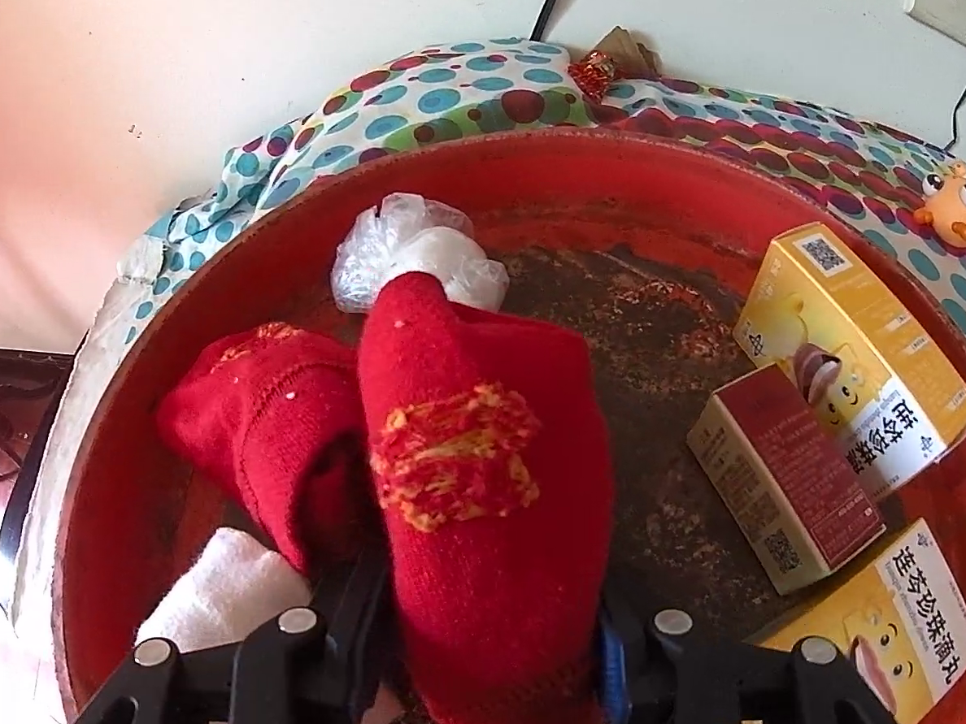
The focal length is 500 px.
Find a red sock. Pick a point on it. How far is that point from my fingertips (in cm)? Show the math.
Where the fingertips would meet: pixel (482, 522), depth ≈ 13.1 cm
Red sock: pixel (489, 448), depth ≈ 8.0 cm
Forward = object depth - fingertip depth = 8.0 - 13.1 = -5.1 cm
Right of the fingertips ≈ 0.1 cm
Down from the fingertips ≈ -2.6 cm
Distance = sqrt(forward^2 + right^2 + down^2) = sqrt((-5.1)^2 + 0.1^2 + (-2.6)^2) = 5.7 cm
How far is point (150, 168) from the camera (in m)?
0.443
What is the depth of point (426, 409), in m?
0.082
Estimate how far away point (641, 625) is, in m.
0.076
